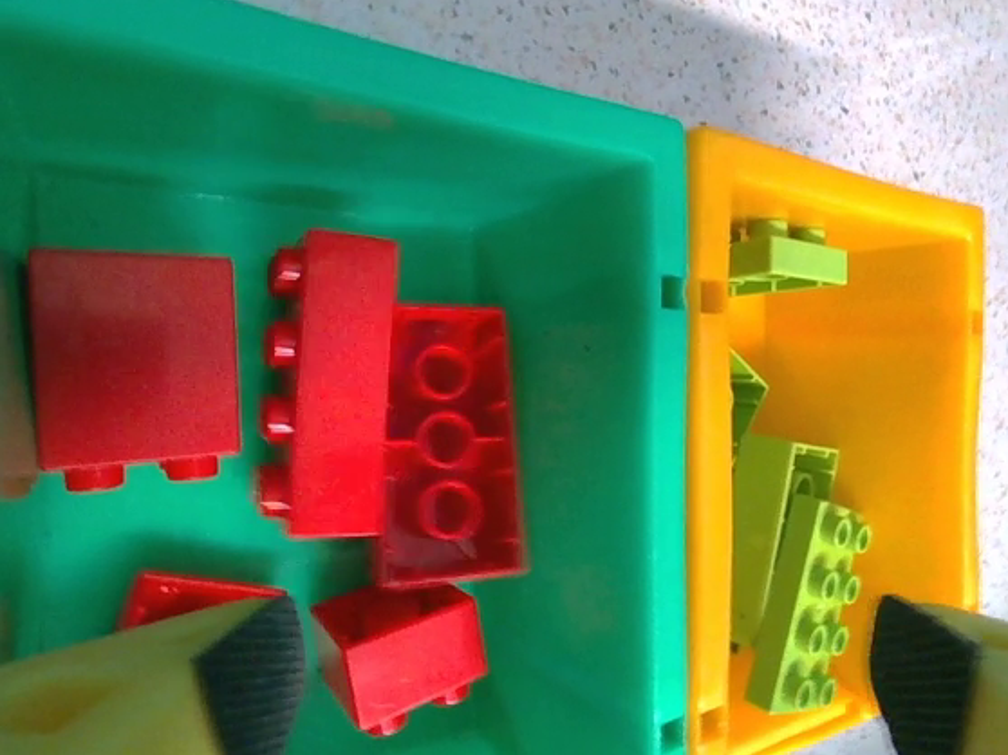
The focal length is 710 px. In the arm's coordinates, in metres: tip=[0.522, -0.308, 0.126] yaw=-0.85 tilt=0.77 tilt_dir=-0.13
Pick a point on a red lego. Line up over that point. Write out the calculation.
Red lego: pixel (134, 329)
Where the gripper would land: (386, 535)
Gap right in the image ≈ -0.047 m
Gap up in the image ≈ 0.043 m
Image right, in the arm's axes = (cos(yaw), sin(yaw)) = (cos(-0.85), sin(-0.85)) = (0.660, -0.751)
Image up, in the arm's axes = (-sin(yaw), cos(yaw)) = (0.751, 0.660)
Move = gap right × image right + gap up × image up = -0.047 × (0.660, -0.751) + 0.043 × (0.751, 0.660) = (0.001, 0.064) m
Target = tip + move = (0.522, -0.308) + (0.001, 0.064) = (0.523, -0.244) m
Length of the move = √(0.001² + 0.064²) = 0.064 m
Already lined up (within 0.02 m)? 0.064 ≥ 0.02, so no
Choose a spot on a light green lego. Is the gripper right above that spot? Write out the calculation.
Light green lego: pixel (801, 636)
Where the gripper would land: (386, 535)
Gap right in the image ≈ 0.120 m
Gap up in the image ≈ -0.041 m
Image right, in the arm's axes = (cos(yaw), sin(yaw)) = (cos(-0.85), sin(-0.85)) = (0.660, -0.751)
Image up, in the arm's axes = (-sin(yaw), cos(yaw)) = (0.751, 0.660)
Move = gap right × image right + gap up × image up = 0.120 × (0.660, -0.751) + (-0.041) × (0.751, 0.660) = (0.048, -0.117) m
Target = tip + move = (0.522, -0.308) + (0.048, -0.117) = (0.570, -0.425) m
Length of the move = √(0.048² + (-0.117)²) = 0.126 m
Lined up (within 0.02 m)? 0.126 ≥ 0.02, so no
